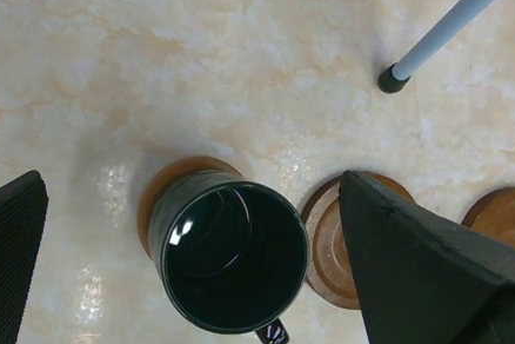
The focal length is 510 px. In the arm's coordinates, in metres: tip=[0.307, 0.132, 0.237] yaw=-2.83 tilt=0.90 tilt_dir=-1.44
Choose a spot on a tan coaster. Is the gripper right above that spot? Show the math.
Tan coaster: at (330, 275)
Where the gripper would land: (124, 148)
Error right in the image: about 0.160 m
Error up in the image: about -0.099 m
Image right, in the arm's axes = (cos(yaw), sin(yaw)) = (cos(-2.83), sin(-2.83)) = (-0.952, -0.307)
Image up, in the arm's axes = (-sin(yaw), cos(yaw)) = (0.307, -0.952)
Move = error right * image right + error up * image up = 0.160 * (-0.952, -0.307) + (-0.099) * (0.307, -0.952) = (-0.183, 0.045) m
Goal = tip + move = (0.307, 0.132) + (-0.183, 0.045) = (0.124, 0.177) m
Distance to move = sqrt((-0.183)^2 + 0.045^2) = 0.188 m
Lined up (within 0.02 m)? 0.188 >= 0.02, so no
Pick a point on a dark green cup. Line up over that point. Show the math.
Dark green cup: at (226, 236)
Where the gripper would land: (124, 148)
Error right in the image: about 0.074 m
Error up in the image: about -0.064 m
Image right, in the arm's axes = (cos(yaw), sin(yaw)) = (cos(-2.83), sin(-2.83)) = (-0.952, -0.307)
Image up, in the arm's axes = (-sin(yaw), cos(yaw)) = (0.307, -0.952)
Move = error right * image right + error up * image up = 0.074 * (-0.952, -0.307) + (-0.064) * (0.307, -0.952) = (-0.090, 0.038) m
Goal = tip + move = (0.307, 0.132) + (-0.090, 0.038) = (0.217, 0.170) m
Distance to move = sqrt((-0.090)^2 + 0.038^2) = 0.098 m
Lined up before the move (within 0.02 m)? 0.098 >= 0.02, so no
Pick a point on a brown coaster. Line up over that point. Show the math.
Brown coaster: at (514, 216)
Where the gripper would land: (124, 148)
Error right in the image: about 0.336 m
Error up in the image: about -0.061 m
Image right, in the arm's axes = (cos(yaw), sin(yaw)) = (cos(-2.83), sin(-2.83)) = (-0.952, -0.307)
Image up, in the arm's axes = (-sin(yaw), cos(yaw)) = (0.307, -0.952)
Move = error right * image right + error up * image up = 0.336 * (-0.952, -0.307) + (-0.061) * (0.307, -0.952) = (-0.339, -0.045) m
Goal = tip + move = (0.307, 0.132) + (-0.339, -0.045) = (-0.032, 0.087) m
Distance to move = sqrt((-0.339)^2 + (-0.045)^2) = 0.342 m
Lined up before the move (within 0.02 m)? 0.342 >= 0.02, so no
